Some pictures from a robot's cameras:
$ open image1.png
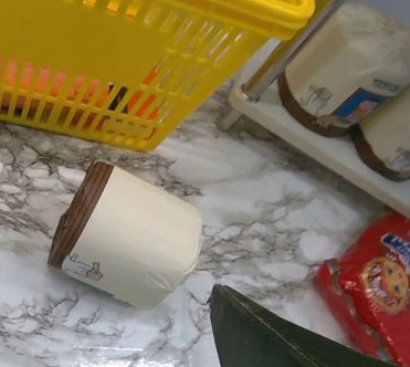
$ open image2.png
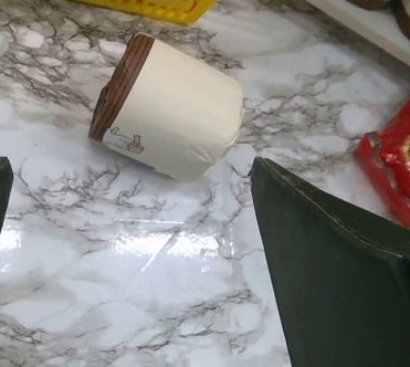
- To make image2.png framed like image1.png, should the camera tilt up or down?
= up
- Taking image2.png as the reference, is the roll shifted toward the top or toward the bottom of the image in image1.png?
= toward the bottom
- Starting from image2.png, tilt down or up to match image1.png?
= up
